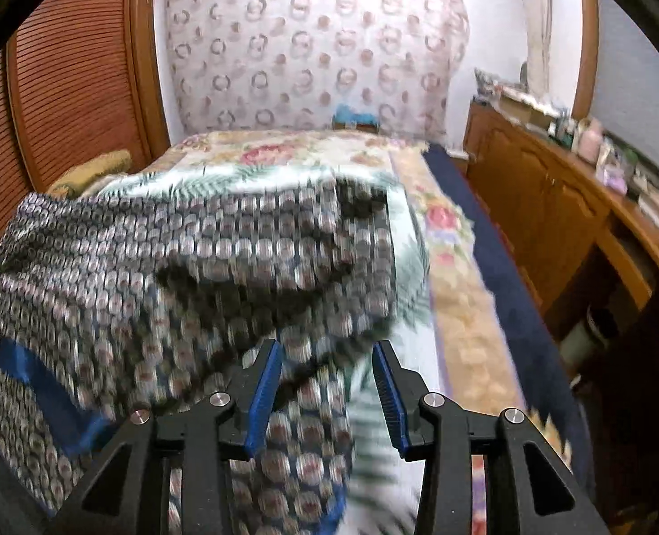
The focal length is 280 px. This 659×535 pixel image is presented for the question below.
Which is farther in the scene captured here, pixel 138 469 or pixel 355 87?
pixel 355 87

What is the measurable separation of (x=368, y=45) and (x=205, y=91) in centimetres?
129.5

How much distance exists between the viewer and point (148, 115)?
1026mm

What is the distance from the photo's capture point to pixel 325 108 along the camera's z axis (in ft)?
6.068

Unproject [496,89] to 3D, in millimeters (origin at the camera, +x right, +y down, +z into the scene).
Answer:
(1083, -1168, 1282)

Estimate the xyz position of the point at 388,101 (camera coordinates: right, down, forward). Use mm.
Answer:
(434, -1231, 1762)

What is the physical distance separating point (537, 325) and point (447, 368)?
29.7 cm

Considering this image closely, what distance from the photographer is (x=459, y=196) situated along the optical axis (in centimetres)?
94.5

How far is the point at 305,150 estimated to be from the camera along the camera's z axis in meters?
1.226

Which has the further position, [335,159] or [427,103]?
[427,103]

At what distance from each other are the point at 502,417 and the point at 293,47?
2209 millimetres

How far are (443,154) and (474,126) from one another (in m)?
0.815

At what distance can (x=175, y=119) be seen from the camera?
5.988 feet

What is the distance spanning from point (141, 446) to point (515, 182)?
1.716 m

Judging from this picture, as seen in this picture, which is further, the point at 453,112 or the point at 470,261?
the point at 453,112

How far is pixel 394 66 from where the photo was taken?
1572mm

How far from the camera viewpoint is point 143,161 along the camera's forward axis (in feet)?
3.522

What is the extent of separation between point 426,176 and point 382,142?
407 millimetres

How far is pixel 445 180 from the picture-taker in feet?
3.395

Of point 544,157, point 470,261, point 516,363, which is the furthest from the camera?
point 544,157

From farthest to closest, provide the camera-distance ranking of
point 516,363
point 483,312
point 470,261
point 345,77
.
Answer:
point 345,77
point 470,261
point 483,312
point 516,363

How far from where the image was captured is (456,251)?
28.18 inches

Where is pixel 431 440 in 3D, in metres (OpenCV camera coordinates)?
(0.028, 0.046, 0.060)
